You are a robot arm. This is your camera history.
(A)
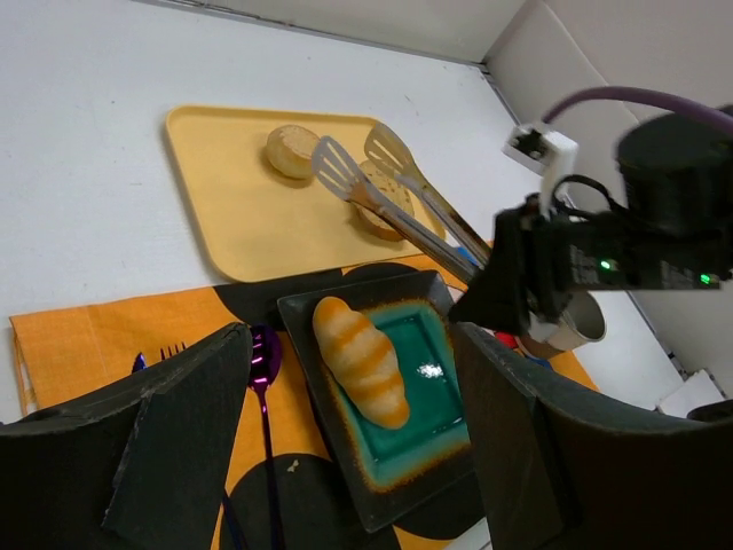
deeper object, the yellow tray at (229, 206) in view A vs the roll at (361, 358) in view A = yellow tray
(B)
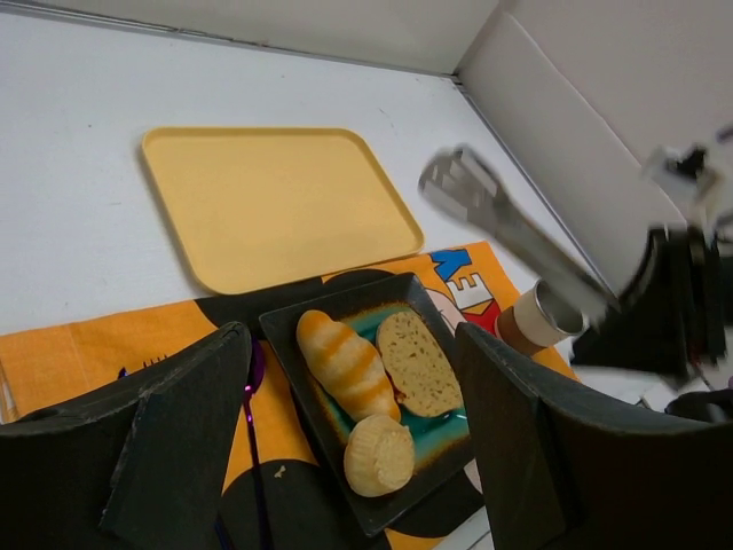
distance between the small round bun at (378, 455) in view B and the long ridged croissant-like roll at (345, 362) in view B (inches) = 3.3
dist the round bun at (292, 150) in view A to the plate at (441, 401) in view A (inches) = 12.0
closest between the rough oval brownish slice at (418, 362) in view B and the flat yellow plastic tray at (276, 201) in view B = rough oval brownish slice
